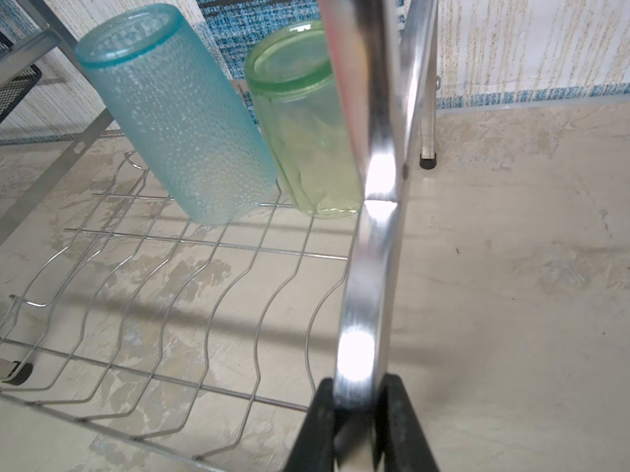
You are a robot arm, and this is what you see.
The teal cup @ (179,114) is roughly 6.8cm across.
Along the camera's viewing axis, the green cup @ (304,130) is 17.5cm out.
Looking through the camera, the teal cup @ (179,114) is about 18.0cm away.
